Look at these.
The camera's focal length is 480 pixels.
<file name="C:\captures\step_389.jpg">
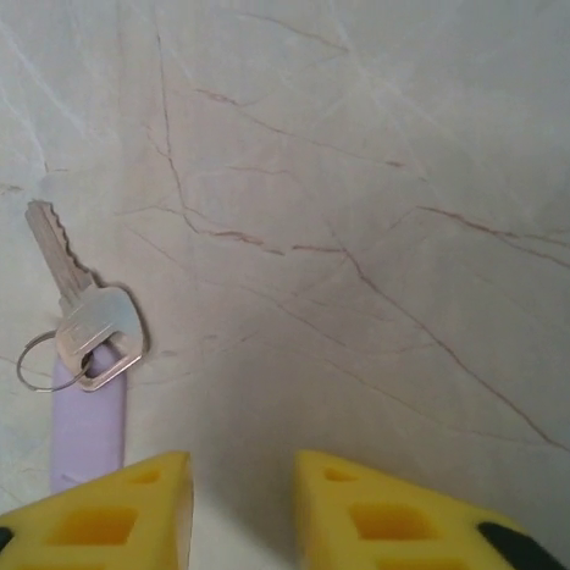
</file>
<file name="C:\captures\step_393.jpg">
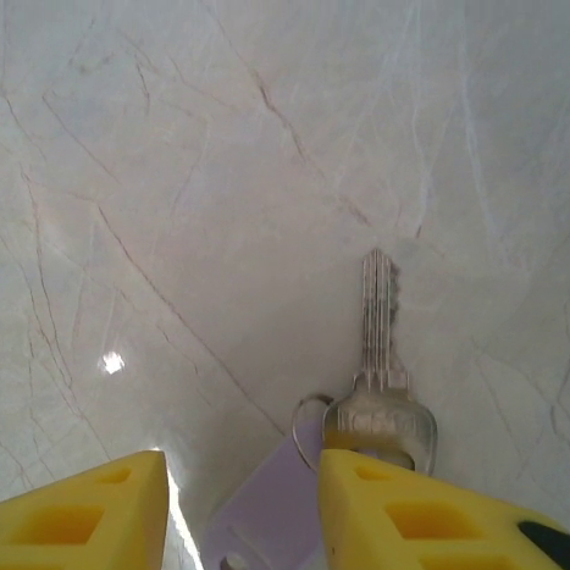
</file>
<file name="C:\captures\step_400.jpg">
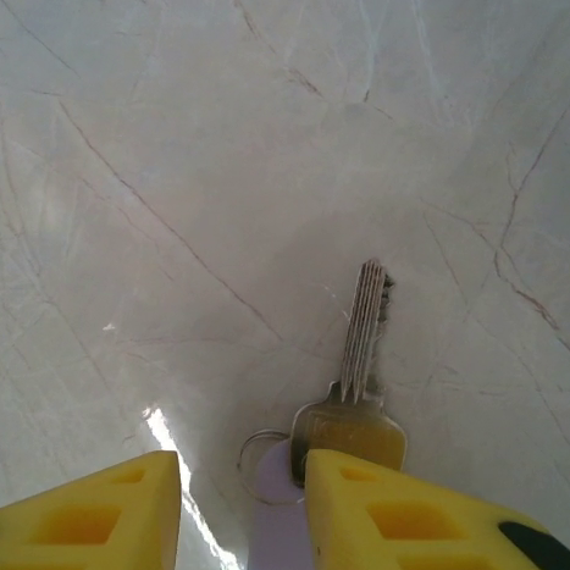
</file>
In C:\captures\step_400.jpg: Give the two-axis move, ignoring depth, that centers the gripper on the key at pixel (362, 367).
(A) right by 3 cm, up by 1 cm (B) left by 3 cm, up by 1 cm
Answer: (A) right by 3 cm, up by 1 cm
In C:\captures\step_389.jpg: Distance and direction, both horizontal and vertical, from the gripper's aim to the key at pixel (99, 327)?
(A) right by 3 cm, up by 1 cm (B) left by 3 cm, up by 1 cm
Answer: (B) left by 3 cm, up by 1 cm
